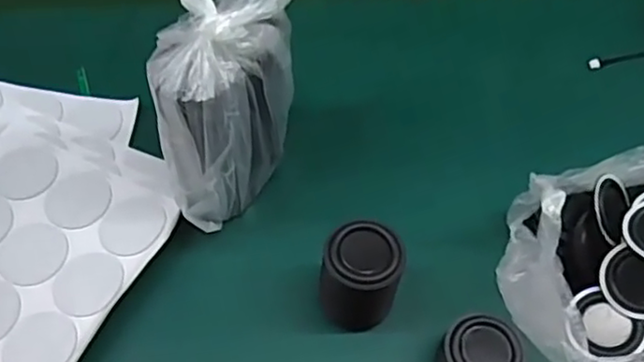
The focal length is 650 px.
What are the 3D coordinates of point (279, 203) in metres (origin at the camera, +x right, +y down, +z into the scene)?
(-0.027, 0.014, 0.400)

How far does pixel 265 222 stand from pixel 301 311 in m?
0.060

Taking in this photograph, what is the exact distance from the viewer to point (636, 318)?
33.6 centimetres

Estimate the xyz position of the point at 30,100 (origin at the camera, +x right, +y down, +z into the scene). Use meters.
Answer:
(-0.194, -0.054, 0.424)

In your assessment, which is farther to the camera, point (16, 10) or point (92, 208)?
point (16, 10)

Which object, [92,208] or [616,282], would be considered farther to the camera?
[92,208]

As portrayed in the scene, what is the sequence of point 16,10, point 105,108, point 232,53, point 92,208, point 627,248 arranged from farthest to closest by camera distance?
point 16,10
point 105,108
point 92,208
point 627,248
point 232,53

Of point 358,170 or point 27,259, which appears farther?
point 358,170

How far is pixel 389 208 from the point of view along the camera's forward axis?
1.382 feet

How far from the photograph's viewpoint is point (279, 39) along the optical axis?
0.324 meters

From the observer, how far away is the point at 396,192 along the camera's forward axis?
0.431 meters

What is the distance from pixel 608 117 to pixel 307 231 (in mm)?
221

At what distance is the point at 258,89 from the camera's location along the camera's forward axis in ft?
1.056

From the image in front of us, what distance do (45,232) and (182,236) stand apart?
81mm

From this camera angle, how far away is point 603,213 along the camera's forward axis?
13.66 inches

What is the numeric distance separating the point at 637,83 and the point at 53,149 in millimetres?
387

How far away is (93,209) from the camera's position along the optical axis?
0.377 meters

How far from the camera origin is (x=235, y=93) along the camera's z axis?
1.003 feet

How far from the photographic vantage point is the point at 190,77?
0.298m

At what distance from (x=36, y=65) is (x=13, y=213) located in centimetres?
12.3

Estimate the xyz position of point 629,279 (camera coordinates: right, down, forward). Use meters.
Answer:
(0.155, 0.050, 0.337)

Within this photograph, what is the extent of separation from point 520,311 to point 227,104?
0.176 meters

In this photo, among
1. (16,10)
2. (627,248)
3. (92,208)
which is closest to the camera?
(627,248)
